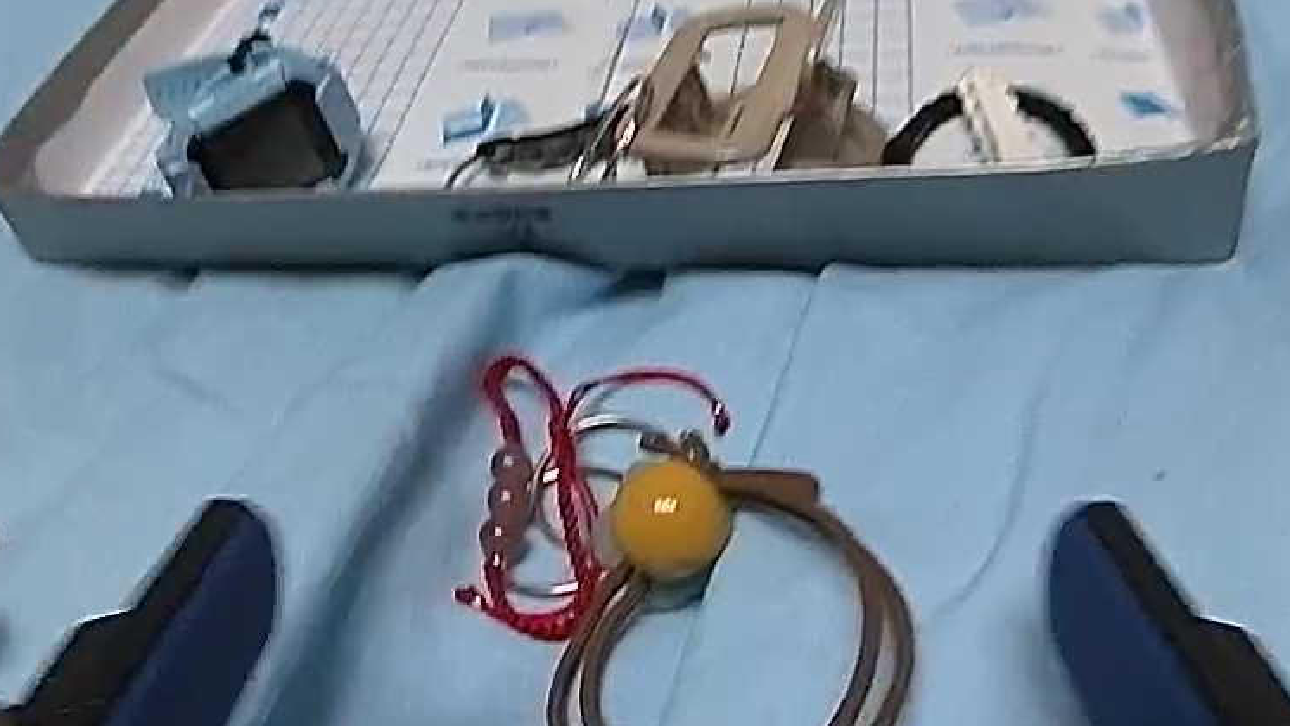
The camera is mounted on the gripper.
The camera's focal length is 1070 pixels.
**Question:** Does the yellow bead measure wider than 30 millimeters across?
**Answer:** No

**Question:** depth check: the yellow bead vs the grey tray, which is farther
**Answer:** The grey tray

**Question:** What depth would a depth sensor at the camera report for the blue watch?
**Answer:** 263 millimeters

